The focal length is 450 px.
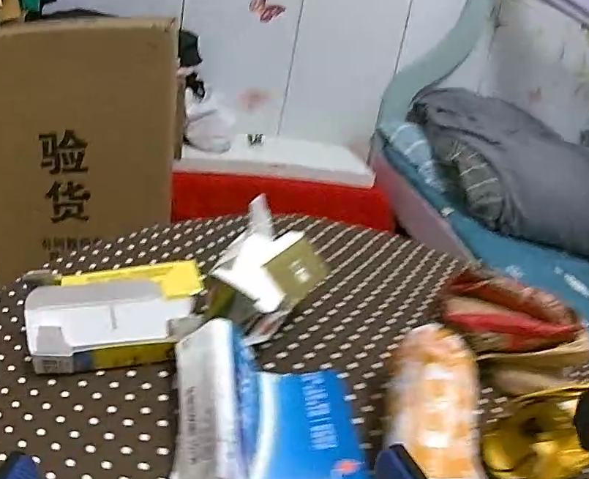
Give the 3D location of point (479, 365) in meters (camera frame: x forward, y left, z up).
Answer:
(0.279, -0.129, -0.078)

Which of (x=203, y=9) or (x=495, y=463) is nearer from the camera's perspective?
(x=495, y=463)

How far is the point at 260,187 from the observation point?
1.388m

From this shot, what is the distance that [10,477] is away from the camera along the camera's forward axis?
0.077 meters

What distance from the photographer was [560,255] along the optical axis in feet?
4.248

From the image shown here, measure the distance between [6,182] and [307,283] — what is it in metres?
0.874

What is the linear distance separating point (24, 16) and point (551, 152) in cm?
161.5

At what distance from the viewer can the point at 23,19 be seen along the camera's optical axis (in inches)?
35.66

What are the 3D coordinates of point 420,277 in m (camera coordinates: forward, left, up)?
(0.371, -0.107, -0.028)

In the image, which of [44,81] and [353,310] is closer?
[353,310]

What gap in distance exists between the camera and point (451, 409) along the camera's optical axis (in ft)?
0.631

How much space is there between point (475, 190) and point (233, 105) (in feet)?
2.903

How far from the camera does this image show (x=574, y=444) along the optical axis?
189mm

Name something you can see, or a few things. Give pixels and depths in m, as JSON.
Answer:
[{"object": "gold foil bag", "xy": [535, 442], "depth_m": 0.197}, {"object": "red-and-white box", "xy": [275, 179], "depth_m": 1.414}, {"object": "red-brown bag", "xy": [513, 318], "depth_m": 0.267}, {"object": "orange-and-white wrapper", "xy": [440, 413], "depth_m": 0.190}, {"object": "blue-and-white pouch", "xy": [293, 472], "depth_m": 0.181}, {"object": "tall cardboard box", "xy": [74, 135], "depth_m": 0.840}]

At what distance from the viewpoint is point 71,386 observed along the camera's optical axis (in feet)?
0.666

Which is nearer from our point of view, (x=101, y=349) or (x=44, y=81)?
(x=101, y=349)

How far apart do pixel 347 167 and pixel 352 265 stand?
3.967ft

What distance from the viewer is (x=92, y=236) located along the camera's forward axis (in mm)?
971
